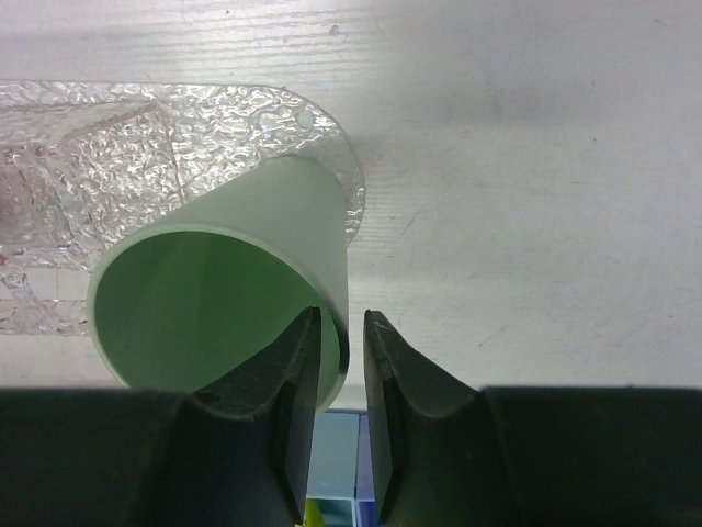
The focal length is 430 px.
How far does the camera sit from the spot at pixel (507, 55) (cm)? Tell me briefly.
Estimated at 21.1 cm.
Report the depth value at the spot at pixel (112, 239). Answer in cm. Tell me briefly.
27.6 cm or so.
Which would the camera see as farther away: the spot at pixel (306, 302) or the spot at pixel (425, 505)? Tell me briefly.
The spot at pixel (306, 302) is deeper.
